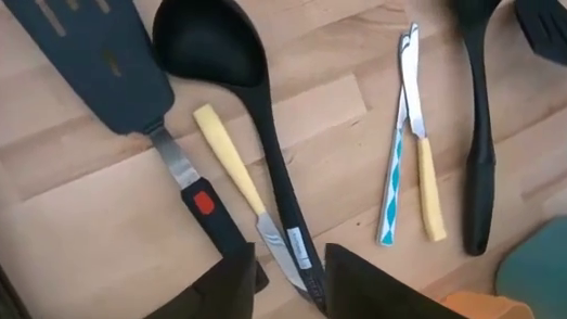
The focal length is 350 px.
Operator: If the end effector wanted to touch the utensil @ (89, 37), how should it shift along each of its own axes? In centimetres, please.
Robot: Left 14 cm; up 8 cm; forward 19 cm
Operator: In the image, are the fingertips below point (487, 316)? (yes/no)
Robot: No
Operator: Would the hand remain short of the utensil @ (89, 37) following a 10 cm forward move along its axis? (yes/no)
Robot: Yes
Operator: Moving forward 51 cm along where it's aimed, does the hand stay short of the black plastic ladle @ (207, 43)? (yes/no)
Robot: No
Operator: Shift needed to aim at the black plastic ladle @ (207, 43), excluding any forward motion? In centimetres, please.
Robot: Left 5 cm; up 7 cm
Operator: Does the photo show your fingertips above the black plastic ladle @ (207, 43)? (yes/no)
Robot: No
